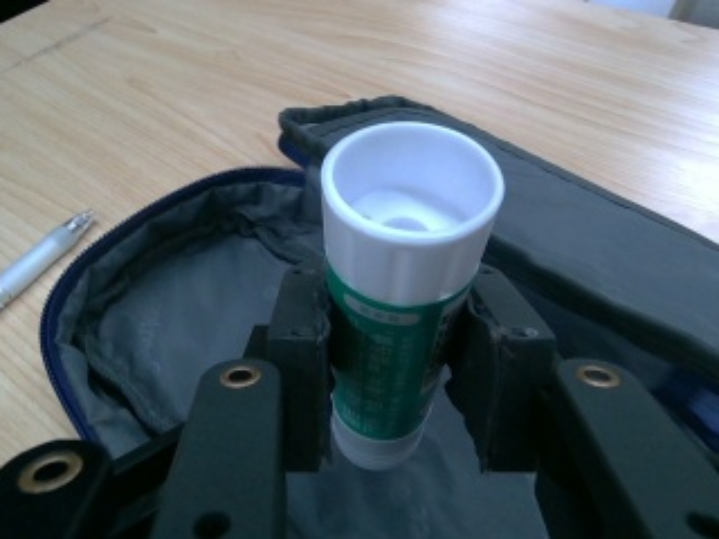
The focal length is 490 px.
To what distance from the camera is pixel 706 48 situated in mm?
314

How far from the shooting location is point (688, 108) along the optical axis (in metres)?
0.278

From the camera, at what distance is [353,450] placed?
12.8 centimetres

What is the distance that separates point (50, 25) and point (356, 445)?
42.5 centimetres

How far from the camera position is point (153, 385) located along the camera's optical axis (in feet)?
0.561

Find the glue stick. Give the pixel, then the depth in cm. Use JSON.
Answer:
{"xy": [403, 293], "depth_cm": 7.5}

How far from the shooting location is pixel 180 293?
197 millimetres

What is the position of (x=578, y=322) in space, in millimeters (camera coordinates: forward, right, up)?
(151, 67, -16)

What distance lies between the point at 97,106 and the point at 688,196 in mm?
341

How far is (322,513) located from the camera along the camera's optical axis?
0.150 meters

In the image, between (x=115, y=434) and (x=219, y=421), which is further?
(x=115, y=434)

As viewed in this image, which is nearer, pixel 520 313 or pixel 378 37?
pixel 520 313

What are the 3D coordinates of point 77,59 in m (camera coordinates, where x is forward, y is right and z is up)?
(0.344, -0.203, 0.151)

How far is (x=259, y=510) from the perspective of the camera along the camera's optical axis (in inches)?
1.88

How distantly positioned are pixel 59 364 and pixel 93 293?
0.100 ft

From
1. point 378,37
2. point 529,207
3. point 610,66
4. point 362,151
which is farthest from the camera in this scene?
point 378,37

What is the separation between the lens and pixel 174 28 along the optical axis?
1.196 feet

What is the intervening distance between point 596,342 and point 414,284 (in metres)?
0.102

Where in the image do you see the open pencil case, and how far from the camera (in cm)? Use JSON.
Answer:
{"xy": [178, 304], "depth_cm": 19.4}
